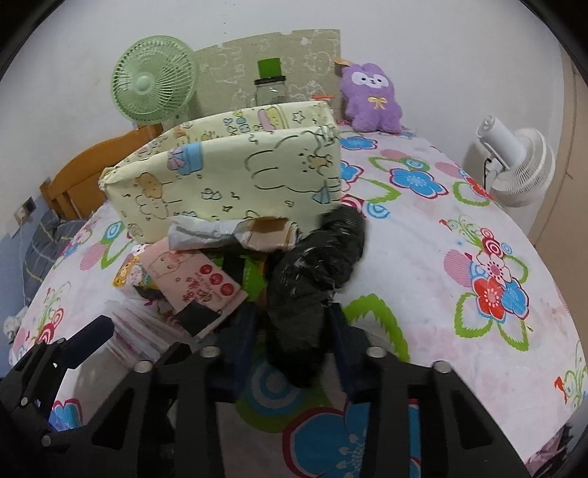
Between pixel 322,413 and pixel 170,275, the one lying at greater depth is pixel 170,275.
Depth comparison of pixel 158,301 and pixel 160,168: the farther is pixel 158,301.
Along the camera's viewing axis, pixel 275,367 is 0.11 meters out.
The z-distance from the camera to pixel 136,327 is 0.14 meters.
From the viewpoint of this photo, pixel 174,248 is 0.14 meters away.
